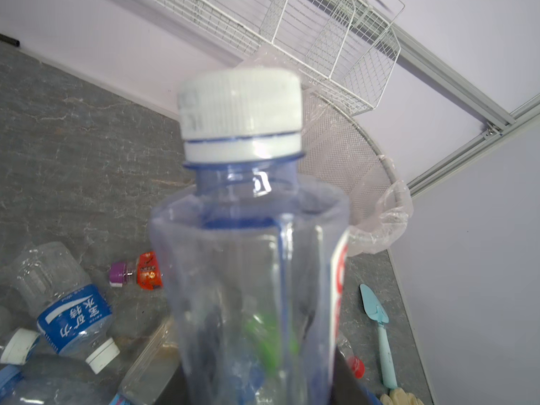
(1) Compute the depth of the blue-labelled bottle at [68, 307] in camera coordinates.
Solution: It's 285 mm away.
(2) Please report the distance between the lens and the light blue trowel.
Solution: 565 mm.
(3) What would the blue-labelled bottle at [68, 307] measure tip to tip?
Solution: Roughly 168 mm.
